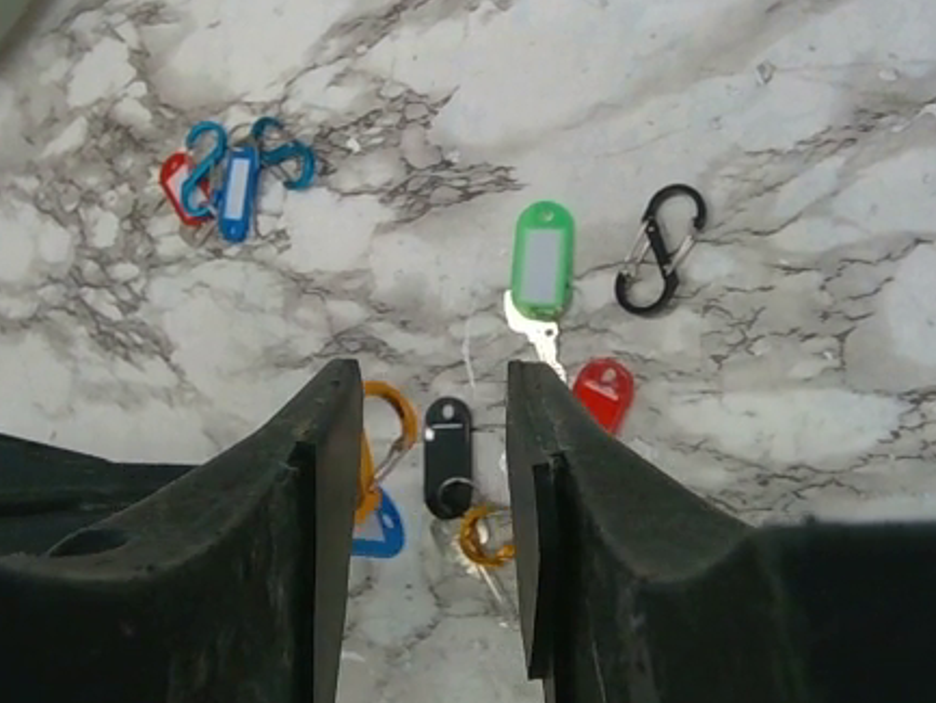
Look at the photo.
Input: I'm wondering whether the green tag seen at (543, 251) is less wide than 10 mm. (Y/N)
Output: N
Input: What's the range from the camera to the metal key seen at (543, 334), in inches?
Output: 13.2 in
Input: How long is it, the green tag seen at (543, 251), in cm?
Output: 4.7 cm
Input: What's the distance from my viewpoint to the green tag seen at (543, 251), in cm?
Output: 33.6 cm
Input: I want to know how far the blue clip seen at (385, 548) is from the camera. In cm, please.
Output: 34.8 cm
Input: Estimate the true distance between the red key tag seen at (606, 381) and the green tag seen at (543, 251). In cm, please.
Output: 5.6 cm
